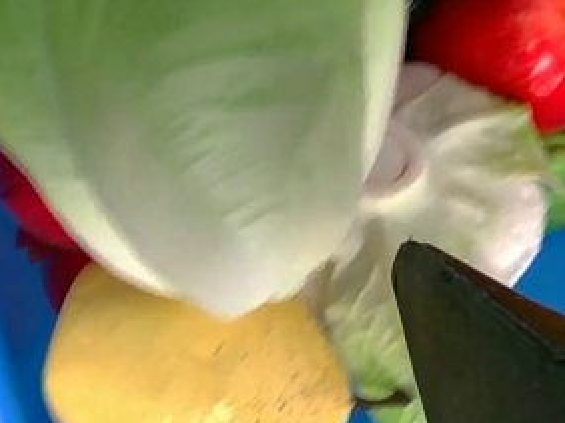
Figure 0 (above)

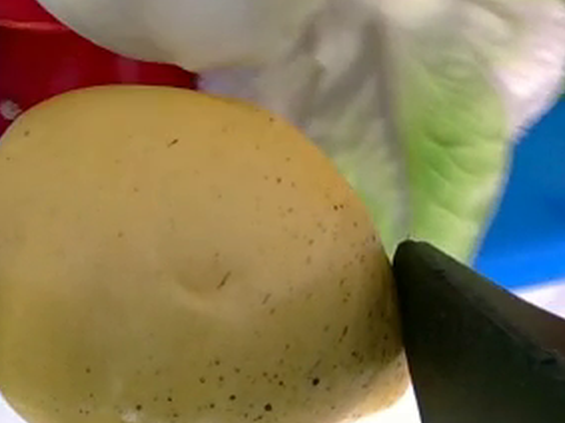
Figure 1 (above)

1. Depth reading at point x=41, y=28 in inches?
7.7 in
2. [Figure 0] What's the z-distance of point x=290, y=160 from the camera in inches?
6.1 in
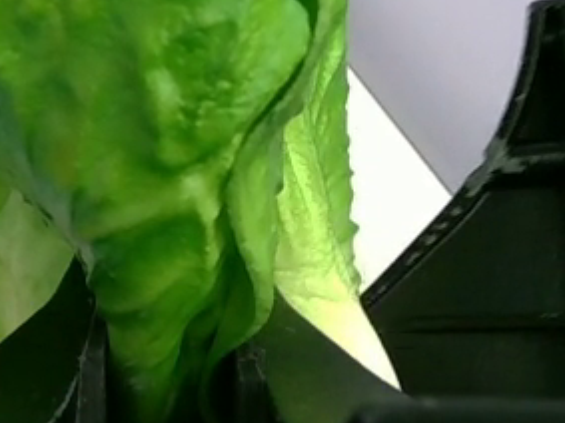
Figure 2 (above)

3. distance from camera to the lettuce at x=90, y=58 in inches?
3.1 in
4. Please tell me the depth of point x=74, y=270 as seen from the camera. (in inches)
4.5 in
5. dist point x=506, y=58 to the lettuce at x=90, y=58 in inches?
30.4 in
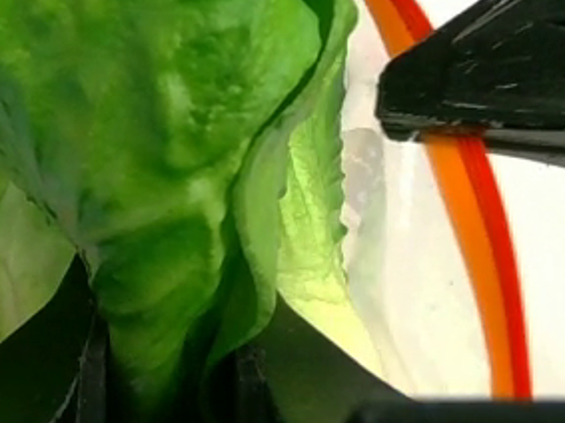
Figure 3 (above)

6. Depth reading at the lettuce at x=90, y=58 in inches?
3.1 in
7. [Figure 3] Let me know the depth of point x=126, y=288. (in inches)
3.5 in
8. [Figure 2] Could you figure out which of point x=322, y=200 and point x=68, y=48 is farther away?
point x=322, y=200
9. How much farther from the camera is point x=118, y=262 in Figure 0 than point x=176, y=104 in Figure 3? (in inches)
4.1 in
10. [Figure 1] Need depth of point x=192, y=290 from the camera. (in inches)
4.7 in
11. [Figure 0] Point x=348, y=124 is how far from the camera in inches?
6.0 in
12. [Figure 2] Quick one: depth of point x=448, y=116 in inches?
33.7 in
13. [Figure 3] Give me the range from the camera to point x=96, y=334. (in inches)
3.8 in
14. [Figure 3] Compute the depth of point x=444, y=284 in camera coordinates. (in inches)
21.0 in
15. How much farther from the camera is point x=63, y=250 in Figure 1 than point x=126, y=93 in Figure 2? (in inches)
1.5 in
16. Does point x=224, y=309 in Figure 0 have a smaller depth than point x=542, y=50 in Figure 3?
no
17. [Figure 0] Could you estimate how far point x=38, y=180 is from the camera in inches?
6.8 in
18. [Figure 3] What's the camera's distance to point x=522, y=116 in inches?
6.0 in
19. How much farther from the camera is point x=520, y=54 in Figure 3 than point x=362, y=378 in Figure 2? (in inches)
2.6 in
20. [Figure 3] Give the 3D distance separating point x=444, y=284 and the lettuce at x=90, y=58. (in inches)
18.8 in
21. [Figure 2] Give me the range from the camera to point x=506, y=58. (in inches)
31.5 in
